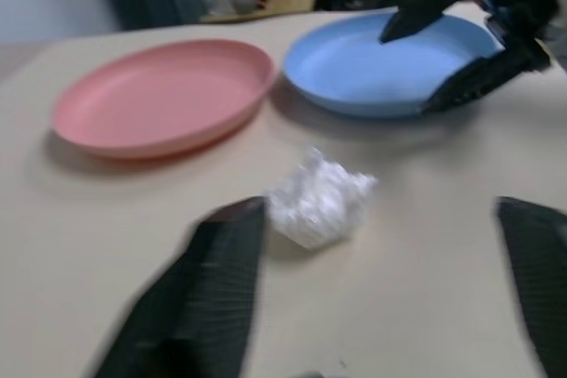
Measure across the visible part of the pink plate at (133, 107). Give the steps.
True size ≈ 18.9 cm
Edges: (53, 128), (272, 73)
Size in the image = √((272 − 53)² + (128 − 73)²) = 226 px
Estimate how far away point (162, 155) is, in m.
0.346
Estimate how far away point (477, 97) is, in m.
0.299
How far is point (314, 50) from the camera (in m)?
0.456
